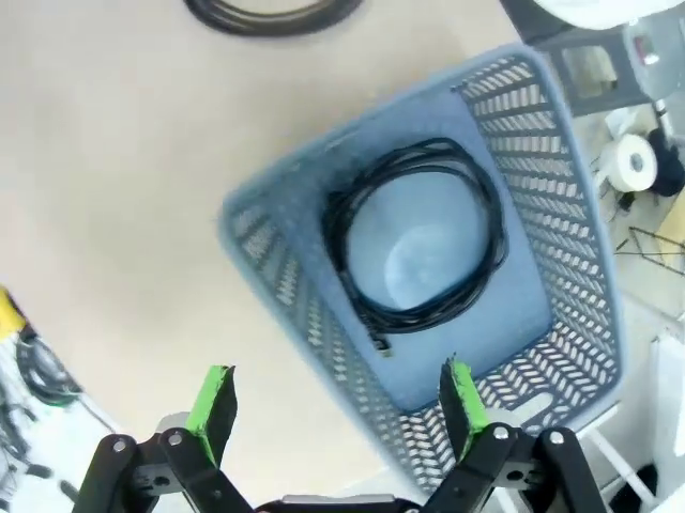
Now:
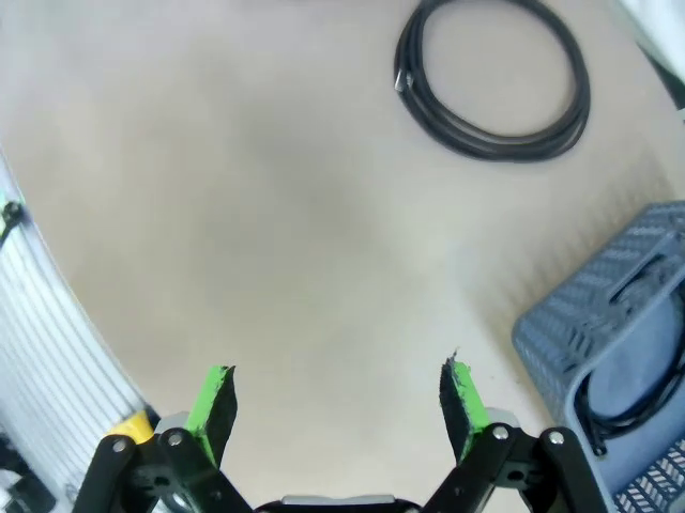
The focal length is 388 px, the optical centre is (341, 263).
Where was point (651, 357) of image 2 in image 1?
[444, 253]
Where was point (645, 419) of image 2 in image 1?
[442, 318]
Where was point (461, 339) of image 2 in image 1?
[215, 199]
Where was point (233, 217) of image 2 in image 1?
[49, 92]
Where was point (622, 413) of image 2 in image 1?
[410, 310]
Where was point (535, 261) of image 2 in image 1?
[292, 129]
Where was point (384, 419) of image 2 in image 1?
[152, 274]
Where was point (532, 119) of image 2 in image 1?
[305, 0]
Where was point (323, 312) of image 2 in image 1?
[103, 169]
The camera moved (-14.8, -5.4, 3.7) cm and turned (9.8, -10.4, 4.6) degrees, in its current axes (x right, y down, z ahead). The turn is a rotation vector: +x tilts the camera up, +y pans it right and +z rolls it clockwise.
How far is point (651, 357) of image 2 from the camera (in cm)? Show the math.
Match in image 1: (444, 253)
Lens distortion: too large to triangulate
Estimated depth ~ 28.6 cm
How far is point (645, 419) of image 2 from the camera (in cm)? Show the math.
Match in image 1: (442, 318)
Lens distortion: too large to triangulate
Estimated depth ~ 27.8 cm
